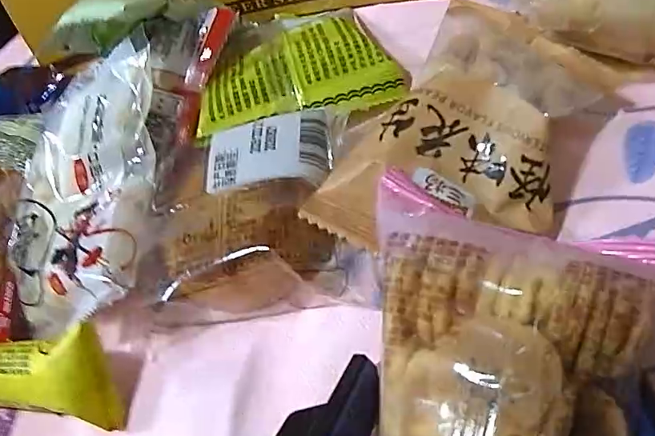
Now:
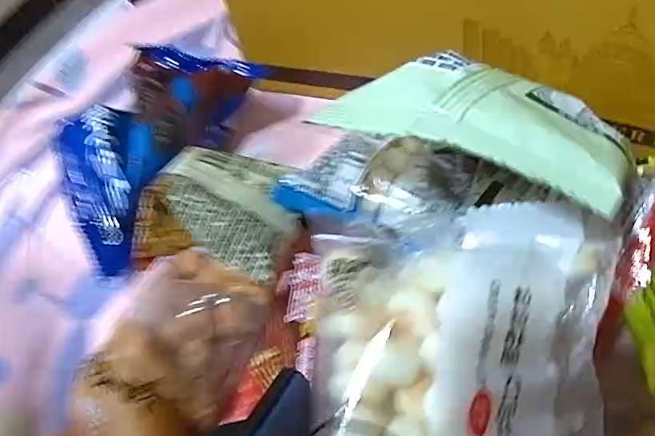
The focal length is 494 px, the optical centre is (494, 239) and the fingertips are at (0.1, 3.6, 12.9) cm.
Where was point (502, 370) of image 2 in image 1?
[90, 145]
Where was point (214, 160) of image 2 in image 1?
[10, 118]
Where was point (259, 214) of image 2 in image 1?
[28, 138]
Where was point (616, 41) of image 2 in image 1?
out of view
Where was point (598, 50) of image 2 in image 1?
out of view
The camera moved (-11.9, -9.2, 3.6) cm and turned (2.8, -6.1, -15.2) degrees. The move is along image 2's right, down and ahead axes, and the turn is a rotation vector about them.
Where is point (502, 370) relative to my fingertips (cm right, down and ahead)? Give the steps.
In image 1: (90, 145)
Lens distortion: too large to triangulate
Estimated depth ~ 10.9 cm
Right of the camera = (x - centre x) * depth / focal length = (502 - 494) * 10.9 / 494 = 0.2 cm
Down from the camera = (y - centre y) * depth / focal length = (370 - 239) * 10.9 / 494 = 2.9 cm
Offset = (right, down, depth) - fingertips = (0.2, 2.9, 10.9) - (0.1, 3.6, 12.9) = (0.1, -0.7, -2.0) cm
Between the fingers? maybe
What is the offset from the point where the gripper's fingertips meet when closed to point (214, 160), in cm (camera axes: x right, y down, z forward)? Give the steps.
In image 1: (10, 118)
Lens distortion: too large to triangulate
Estimated depth ~ 15.2 cm
Right of the camera ~ -9.9 cm
Down from the camera ~ -2.8 cm
Offset = (right, down, depth) - fingertips = (-9.9, -2.8, 15.2) - (0.1, 3.6, 12.9) = (-10.0, -6.4, 2.3) cm
Between the fingers? no
